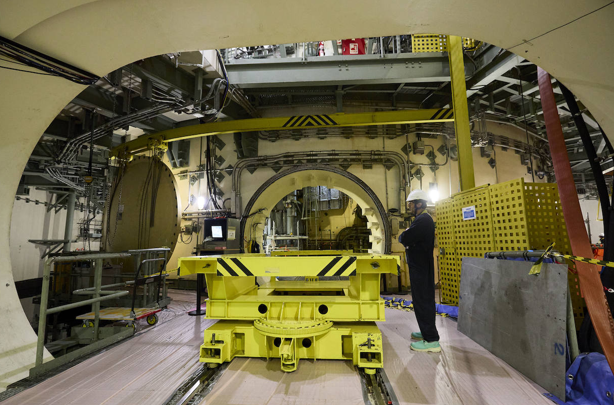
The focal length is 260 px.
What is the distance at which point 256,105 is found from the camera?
23.4 feet

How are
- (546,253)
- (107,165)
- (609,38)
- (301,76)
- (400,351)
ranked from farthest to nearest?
1. (107,165)
2. (301,76)
3. (400,351)
4. (546,253)
5. (609,38)

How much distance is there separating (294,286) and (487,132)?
21.4 ft

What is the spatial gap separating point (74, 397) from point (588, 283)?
373 cm

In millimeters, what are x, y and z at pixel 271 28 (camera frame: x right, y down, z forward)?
(-261, -1246, 1897)

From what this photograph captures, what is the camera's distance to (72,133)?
6.06m

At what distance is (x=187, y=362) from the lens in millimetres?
2425

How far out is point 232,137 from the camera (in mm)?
7190

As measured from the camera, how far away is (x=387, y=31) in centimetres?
198

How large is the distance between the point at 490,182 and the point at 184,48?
7513mm

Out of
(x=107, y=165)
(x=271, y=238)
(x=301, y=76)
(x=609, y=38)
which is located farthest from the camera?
(x=107, y=165)

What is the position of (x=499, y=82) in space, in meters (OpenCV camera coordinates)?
(4.36, -2.71, 6.04)

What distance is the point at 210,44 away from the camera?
2.02 meters

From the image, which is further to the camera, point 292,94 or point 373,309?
point 292,94

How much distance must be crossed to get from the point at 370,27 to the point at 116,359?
12.3 feet

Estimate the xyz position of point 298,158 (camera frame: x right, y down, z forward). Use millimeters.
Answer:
(-236, -1142, 6758)

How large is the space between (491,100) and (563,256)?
5916 millimetres

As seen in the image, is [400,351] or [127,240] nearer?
[400,351]

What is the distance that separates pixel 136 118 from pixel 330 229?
27.9 ft

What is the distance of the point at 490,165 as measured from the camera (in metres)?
6.91

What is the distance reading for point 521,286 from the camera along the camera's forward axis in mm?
2351

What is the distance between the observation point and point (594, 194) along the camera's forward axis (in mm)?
9993

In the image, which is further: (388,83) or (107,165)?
(107,165)
